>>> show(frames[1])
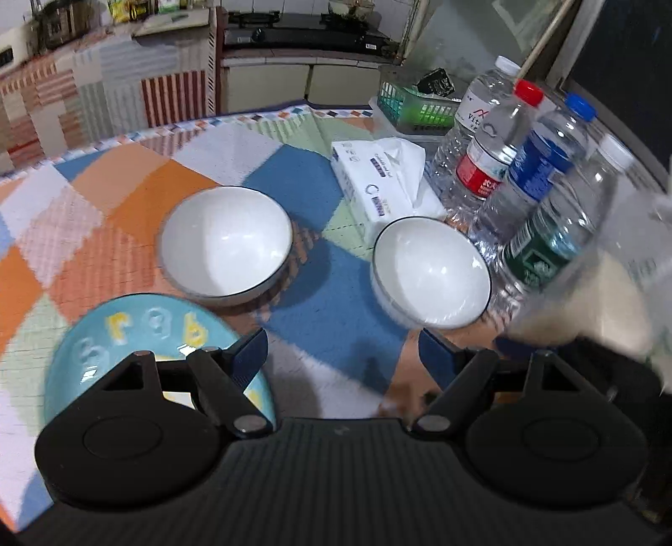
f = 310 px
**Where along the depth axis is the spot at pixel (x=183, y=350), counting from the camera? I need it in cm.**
Roughly 22.3 centimetres

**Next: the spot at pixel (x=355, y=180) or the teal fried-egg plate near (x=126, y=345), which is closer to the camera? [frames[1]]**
The teal fried-egg plate near (x=126, y=345)

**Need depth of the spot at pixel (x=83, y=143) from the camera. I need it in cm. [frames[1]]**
Roughly 88.6 centimetres

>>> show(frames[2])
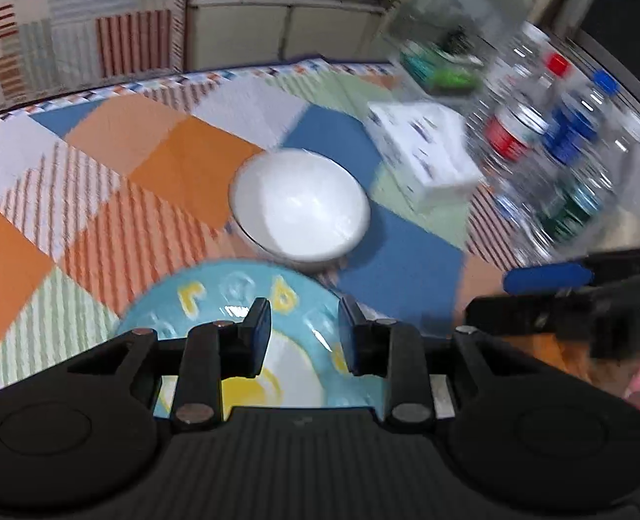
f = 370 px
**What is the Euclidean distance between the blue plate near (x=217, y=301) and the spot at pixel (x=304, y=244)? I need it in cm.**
Roughly 10.9 centimetres

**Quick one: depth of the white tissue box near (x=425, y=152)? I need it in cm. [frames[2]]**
Roughly 38.8 centimetres

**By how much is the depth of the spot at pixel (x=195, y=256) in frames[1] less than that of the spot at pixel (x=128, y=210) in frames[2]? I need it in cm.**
5.3 centimetres

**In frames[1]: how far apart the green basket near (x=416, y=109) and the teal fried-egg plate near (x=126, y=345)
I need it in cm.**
Roughly 43.0 centimetres

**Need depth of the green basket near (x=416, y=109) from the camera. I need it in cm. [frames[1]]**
Roughly 38.3 centimetres

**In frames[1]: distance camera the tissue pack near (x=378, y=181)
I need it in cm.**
Roughly 33.1 centimetres

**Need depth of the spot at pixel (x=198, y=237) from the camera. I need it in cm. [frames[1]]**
Roughly 28.2 centimetres

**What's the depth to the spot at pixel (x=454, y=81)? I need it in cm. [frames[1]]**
Roughly 45.2 centimetres

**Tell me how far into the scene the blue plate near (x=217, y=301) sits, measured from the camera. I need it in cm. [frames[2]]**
Roughly 28.0 centimetres

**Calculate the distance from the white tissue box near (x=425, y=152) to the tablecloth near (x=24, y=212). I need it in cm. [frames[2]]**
Roughly 44.7 centimetres

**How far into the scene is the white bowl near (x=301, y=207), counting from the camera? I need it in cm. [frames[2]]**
Roughly 36.0 centimetres

